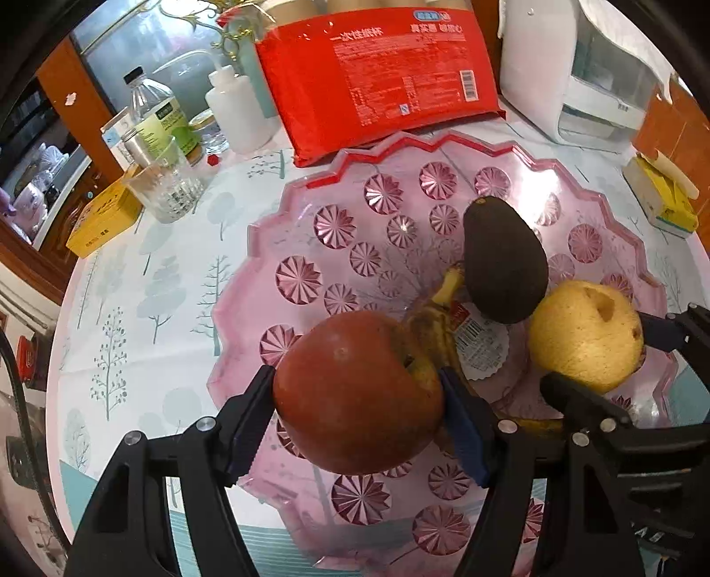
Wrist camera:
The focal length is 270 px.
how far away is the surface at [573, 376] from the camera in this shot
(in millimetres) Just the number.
95

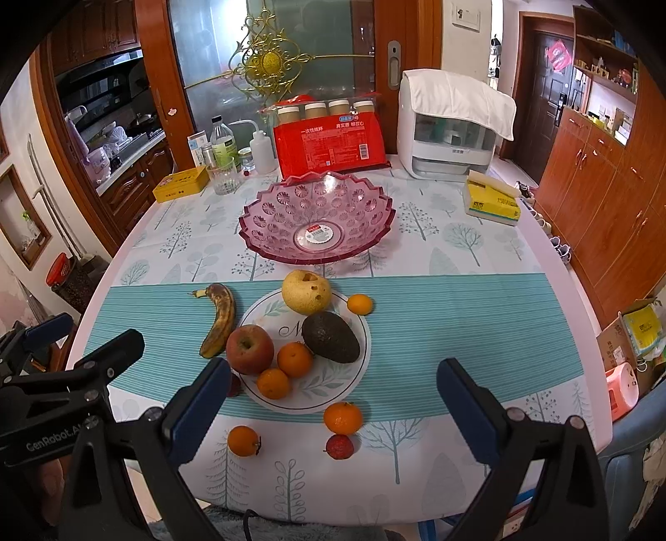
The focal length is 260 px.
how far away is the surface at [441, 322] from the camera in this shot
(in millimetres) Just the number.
360

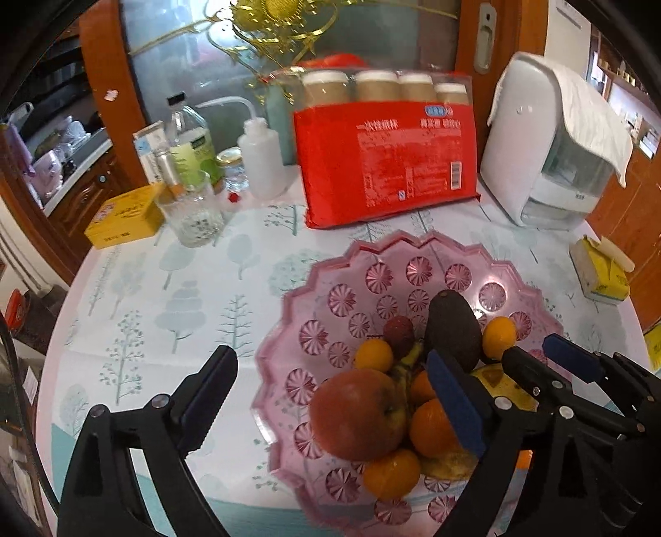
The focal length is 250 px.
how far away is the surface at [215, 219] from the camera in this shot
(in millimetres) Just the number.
334

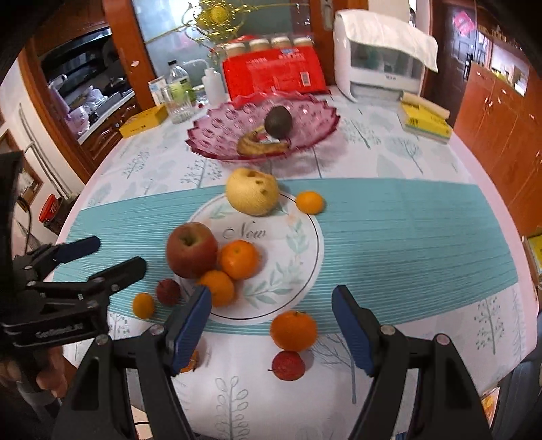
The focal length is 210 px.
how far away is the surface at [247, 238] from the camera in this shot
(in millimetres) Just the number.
273

